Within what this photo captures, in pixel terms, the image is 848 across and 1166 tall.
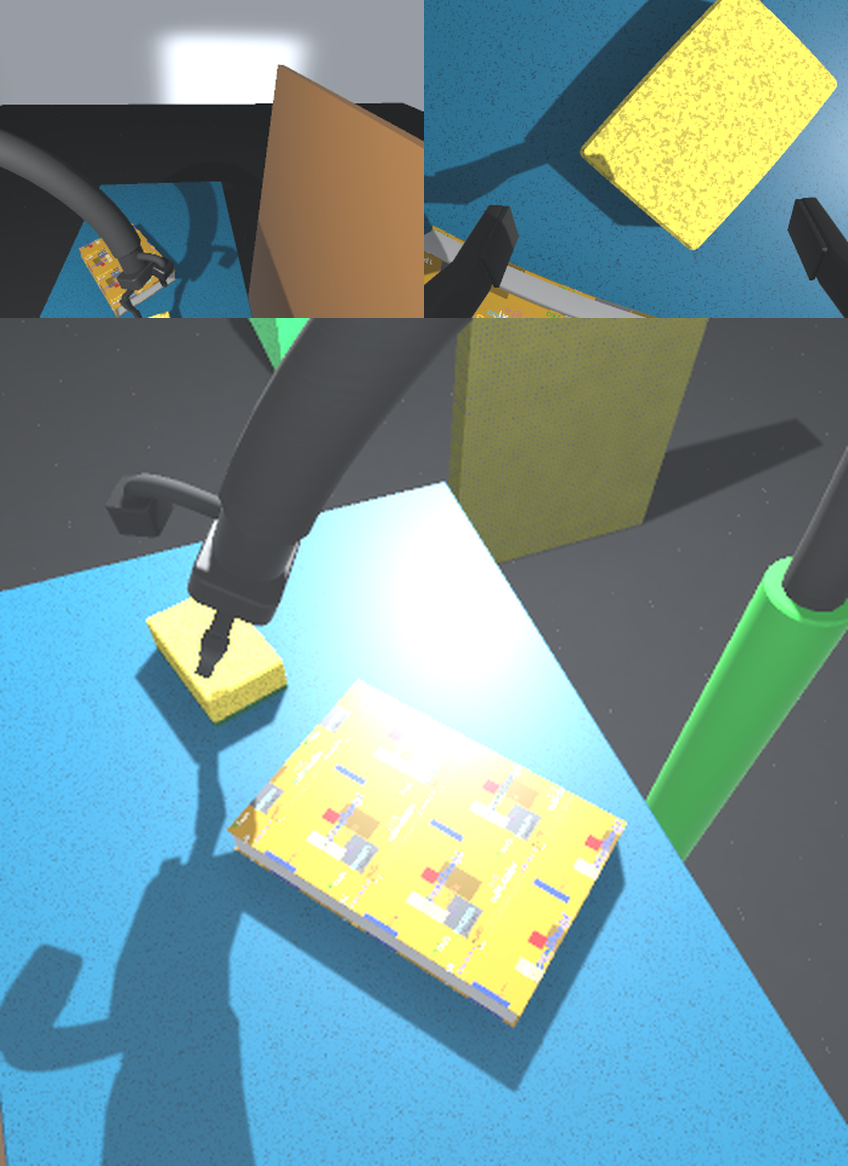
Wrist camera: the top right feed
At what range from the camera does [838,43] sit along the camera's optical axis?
187 millimetres

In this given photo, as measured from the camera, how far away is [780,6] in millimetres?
185

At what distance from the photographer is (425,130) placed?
19.5 centimetres

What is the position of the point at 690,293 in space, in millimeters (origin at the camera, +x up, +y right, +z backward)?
(-82, 33, -205)

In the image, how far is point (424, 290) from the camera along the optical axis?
69 millimetres

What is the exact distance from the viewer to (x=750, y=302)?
0.206 m

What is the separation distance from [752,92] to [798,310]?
15.2 centimetres

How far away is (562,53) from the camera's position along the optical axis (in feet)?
0.622

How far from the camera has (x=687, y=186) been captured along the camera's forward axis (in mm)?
160

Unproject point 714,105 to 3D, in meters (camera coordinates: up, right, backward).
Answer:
(0.023, 0.035, -0.156)

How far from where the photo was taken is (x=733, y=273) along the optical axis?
0.204 m

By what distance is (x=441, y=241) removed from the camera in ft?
0.633

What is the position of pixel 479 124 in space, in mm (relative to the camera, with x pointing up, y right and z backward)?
(20, -91, -194)
